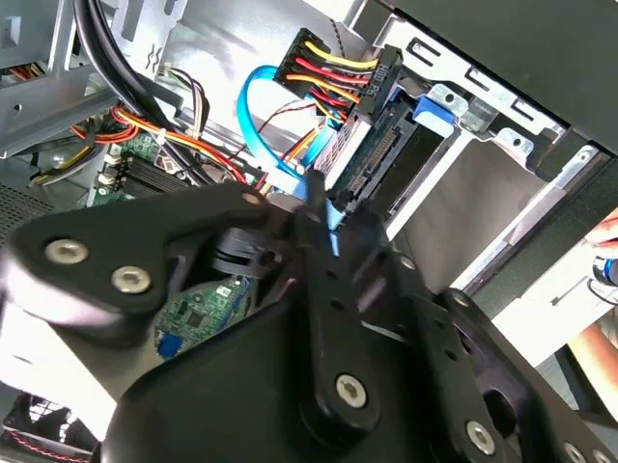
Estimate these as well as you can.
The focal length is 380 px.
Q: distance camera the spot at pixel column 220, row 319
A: Around 41.6 centimeters
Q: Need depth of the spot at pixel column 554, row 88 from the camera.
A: Around 13.4 centimeters
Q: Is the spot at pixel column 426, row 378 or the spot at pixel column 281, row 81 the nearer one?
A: The spot at pixel column 426, row 378
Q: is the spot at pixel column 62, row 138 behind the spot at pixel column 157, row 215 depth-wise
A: Yes
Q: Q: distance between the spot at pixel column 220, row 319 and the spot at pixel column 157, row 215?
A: Around 35.1 centimeters
